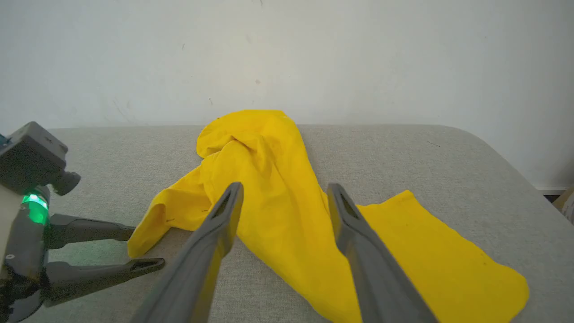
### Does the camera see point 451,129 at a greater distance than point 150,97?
No

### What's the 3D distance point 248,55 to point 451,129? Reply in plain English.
The distance is about 17.7 inches.

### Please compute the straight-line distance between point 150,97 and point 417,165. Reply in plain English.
Around 24.1 inches.

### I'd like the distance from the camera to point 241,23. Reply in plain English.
Maybe 17.2 inches.

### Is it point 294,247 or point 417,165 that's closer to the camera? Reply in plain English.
Point 294,247, I think.

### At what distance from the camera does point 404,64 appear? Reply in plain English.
18.4 inches or so.

